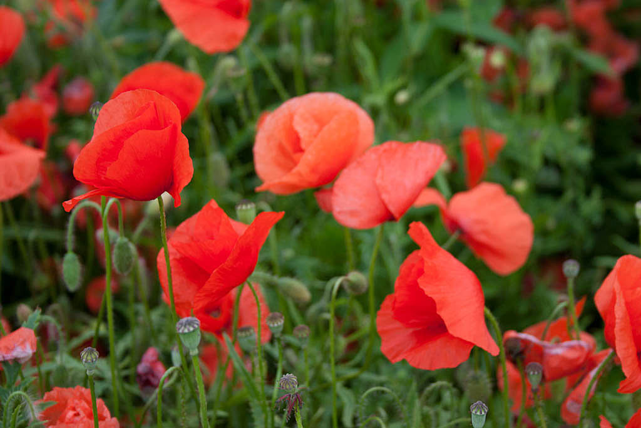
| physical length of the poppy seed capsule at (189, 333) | 0.6 inches |
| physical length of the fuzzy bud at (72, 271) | 0.9 inches |
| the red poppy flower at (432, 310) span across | 2.6 inches |
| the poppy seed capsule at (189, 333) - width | 0.4 inches |
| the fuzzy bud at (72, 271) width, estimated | 0.4 inches |
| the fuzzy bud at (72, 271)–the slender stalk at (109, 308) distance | 2.4 inches |
